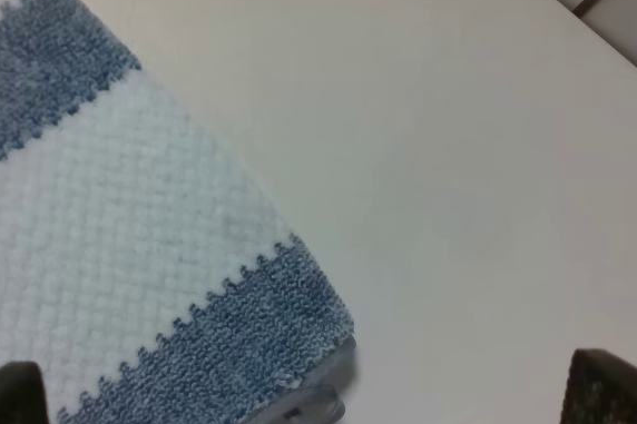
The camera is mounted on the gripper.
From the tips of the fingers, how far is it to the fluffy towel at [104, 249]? Approx. 0.156 m.
